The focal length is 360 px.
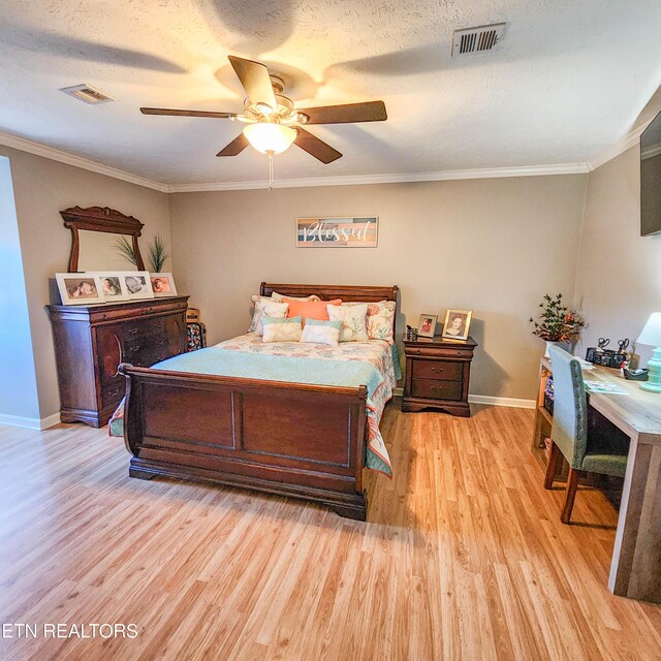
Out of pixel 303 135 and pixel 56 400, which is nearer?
pixel 303 135

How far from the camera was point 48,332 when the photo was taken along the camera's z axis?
337cm

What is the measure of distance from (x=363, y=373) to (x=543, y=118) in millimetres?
2188

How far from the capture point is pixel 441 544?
6.59 ft

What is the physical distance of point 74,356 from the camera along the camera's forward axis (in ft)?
11.2

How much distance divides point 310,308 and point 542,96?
2.63 m

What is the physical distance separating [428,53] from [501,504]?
2.66 m

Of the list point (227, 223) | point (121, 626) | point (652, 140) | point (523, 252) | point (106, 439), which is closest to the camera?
point (121, 626)

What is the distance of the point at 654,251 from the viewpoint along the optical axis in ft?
7.98

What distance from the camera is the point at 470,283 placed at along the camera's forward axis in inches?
159

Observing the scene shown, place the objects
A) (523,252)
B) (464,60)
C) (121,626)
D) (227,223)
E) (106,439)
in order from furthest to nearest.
(227,223), (523,252), (106,439), (464,60), (121,626)

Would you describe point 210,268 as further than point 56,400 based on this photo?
Yes

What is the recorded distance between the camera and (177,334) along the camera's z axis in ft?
14.8

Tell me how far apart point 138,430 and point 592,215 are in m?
4.40

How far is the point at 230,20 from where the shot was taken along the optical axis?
1560mm

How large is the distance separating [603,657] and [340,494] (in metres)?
1.33

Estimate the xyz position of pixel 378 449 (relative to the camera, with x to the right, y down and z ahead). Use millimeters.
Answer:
(287, 714, 2148)

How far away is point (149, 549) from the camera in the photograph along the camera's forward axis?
194cm

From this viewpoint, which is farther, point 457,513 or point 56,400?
point 56,400

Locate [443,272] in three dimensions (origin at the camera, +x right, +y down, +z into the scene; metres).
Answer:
(1.29, -0.67, 4.11)

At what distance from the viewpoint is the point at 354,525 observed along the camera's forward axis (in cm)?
216

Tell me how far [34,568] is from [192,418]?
40.8 inches

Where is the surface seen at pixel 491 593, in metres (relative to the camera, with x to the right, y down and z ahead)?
(0.76, 1.25, 1.70)
